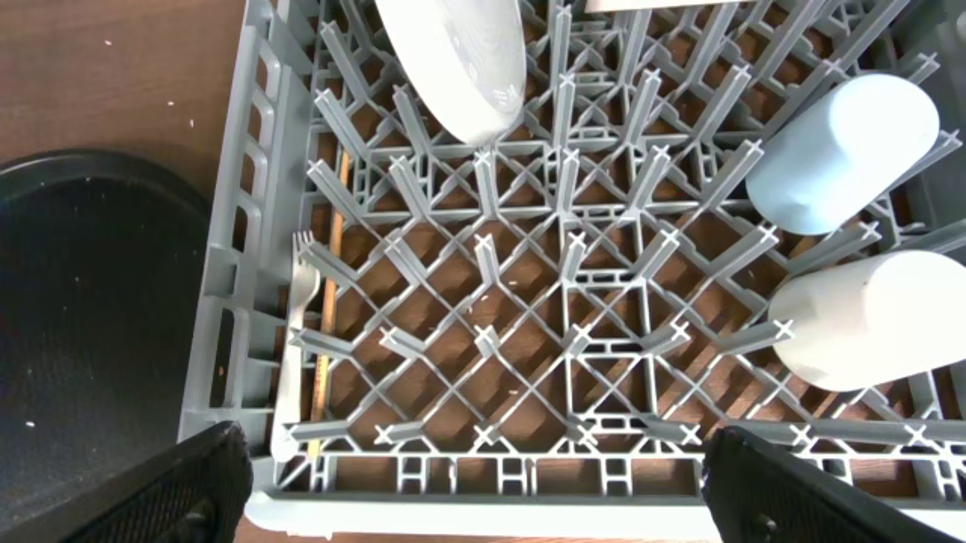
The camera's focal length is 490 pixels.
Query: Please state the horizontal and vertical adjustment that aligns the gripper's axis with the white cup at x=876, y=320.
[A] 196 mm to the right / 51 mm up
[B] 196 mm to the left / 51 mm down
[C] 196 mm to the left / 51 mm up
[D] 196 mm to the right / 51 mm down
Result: [D] 196 mm to the right / 51 mm down
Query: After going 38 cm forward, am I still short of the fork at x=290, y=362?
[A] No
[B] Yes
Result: [A] No
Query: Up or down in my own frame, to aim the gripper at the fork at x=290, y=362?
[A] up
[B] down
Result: [B] down
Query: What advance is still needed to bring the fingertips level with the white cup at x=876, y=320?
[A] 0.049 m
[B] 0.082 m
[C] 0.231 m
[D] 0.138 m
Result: [D] 0.138 m
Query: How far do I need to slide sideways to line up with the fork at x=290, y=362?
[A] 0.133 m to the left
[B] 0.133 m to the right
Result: [A] 0.133 m to the left
